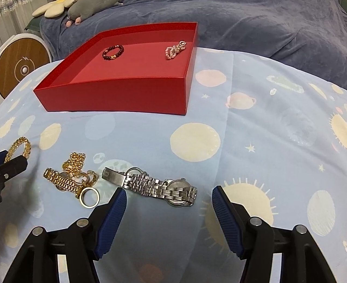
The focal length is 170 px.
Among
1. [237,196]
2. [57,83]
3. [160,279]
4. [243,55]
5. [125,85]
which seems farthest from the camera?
[243,55]

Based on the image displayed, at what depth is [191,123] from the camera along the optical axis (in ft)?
0.595

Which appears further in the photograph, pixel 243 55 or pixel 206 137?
pixel 243 55

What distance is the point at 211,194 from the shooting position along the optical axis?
0.123 metres

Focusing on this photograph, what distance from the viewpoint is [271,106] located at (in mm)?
185

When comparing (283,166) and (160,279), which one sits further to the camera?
(283,166)

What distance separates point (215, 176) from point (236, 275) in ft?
0.291

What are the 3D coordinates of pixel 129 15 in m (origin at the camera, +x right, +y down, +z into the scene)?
(-0.220, -0.644, 0.657)

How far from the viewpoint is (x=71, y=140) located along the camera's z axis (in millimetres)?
182

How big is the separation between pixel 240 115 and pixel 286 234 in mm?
145

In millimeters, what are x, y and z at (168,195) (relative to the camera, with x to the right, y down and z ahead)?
(-4, 44, 133)

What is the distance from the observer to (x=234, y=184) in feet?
0.449

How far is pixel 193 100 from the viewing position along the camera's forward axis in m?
0.204

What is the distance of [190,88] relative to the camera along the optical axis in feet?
0.684

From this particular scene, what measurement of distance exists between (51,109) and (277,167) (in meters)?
0.324

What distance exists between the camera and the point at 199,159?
155mm

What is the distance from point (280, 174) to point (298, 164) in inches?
1.08
